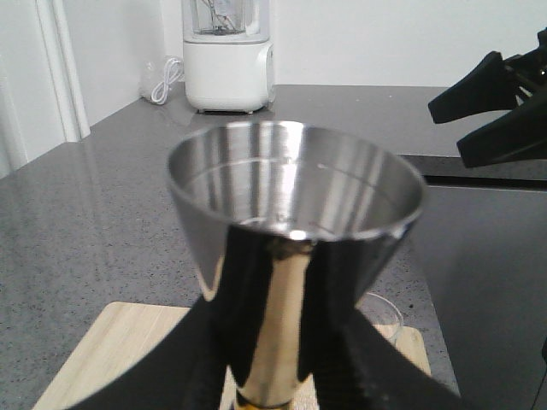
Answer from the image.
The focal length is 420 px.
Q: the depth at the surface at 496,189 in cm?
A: 77.0
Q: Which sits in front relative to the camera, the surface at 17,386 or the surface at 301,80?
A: surface at 17,386
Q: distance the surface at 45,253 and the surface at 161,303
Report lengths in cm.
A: 17.0
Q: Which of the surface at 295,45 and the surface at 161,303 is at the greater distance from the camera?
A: surface at 295,45
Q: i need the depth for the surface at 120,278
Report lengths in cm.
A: 43.6
